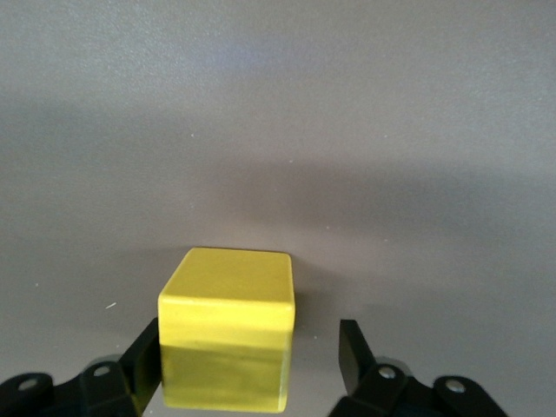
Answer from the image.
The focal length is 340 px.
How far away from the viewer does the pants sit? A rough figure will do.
I can't see the pants here.
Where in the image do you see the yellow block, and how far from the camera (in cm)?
(228,335), 13 cm
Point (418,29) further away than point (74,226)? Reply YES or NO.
NO.
